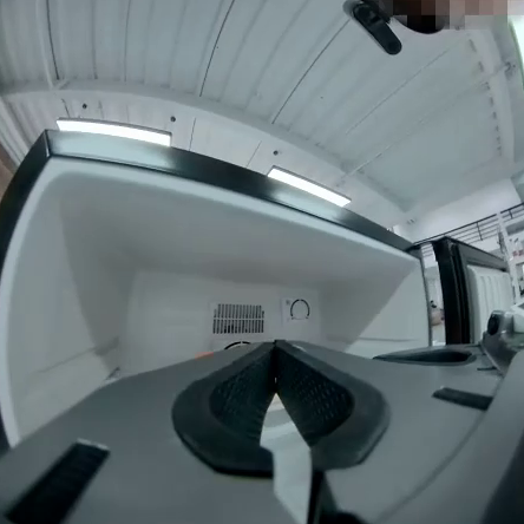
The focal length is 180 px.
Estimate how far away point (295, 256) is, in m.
0.170
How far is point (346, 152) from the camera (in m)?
1.869
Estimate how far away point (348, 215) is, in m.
0.138
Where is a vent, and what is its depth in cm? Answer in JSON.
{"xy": [238, 318], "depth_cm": 27.9}
